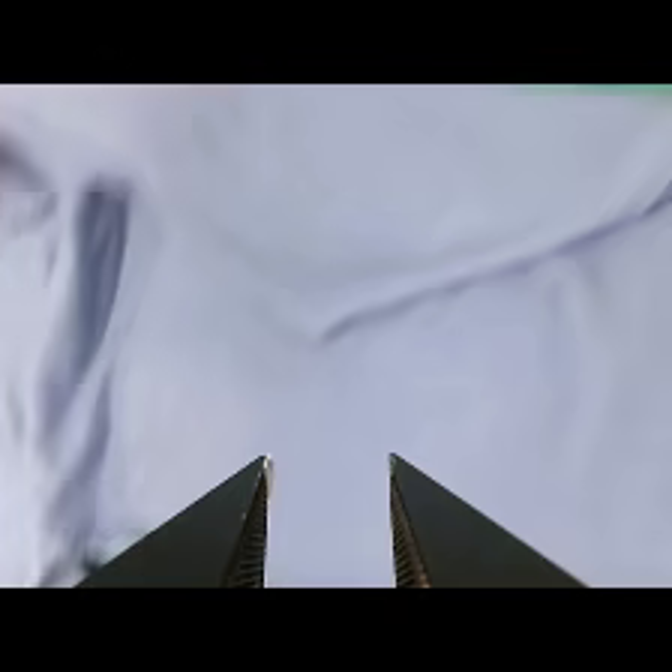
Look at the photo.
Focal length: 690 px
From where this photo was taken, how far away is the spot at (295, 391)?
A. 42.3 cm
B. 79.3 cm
A.
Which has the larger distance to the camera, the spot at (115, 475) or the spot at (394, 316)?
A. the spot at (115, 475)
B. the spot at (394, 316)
A.
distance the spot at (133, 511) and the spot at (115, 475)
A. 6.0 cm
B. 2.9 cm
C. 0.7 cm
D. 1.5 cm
B.
